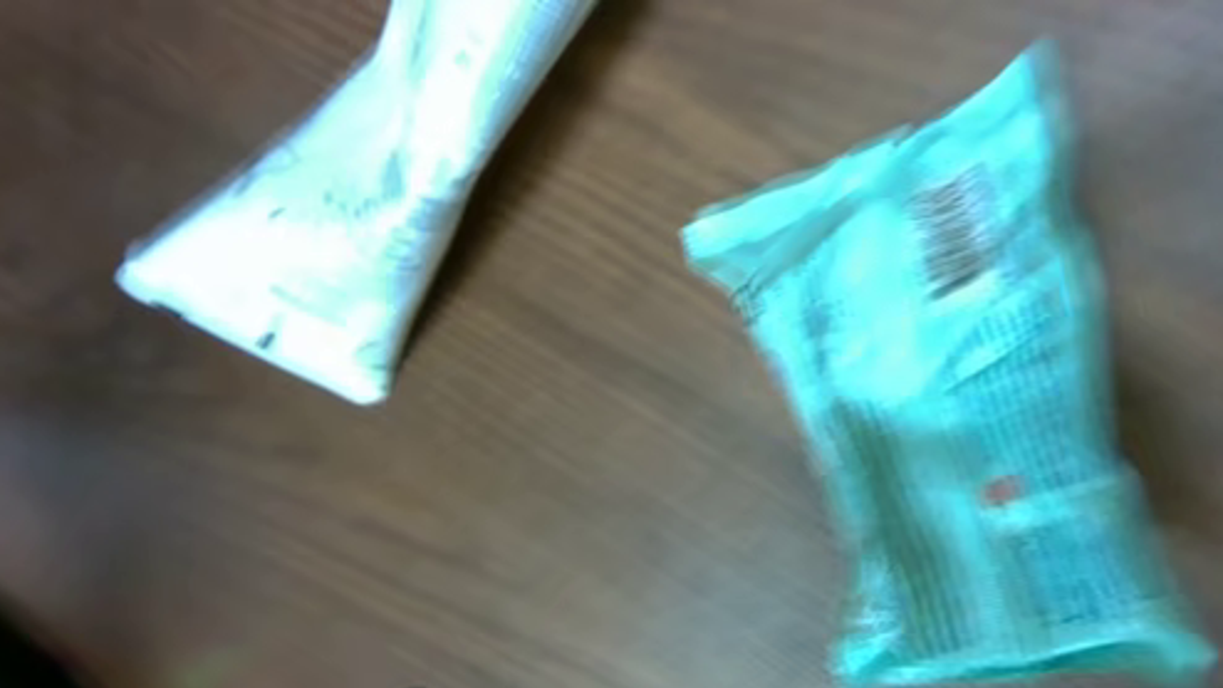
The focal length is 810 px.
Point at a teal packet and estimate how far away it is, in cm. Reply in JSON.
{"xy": [904, 268], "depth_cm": 17.3}
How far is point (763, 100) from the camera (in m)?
0.20
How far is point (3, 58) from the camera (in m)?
0.31
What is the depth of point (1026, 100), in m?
0.17
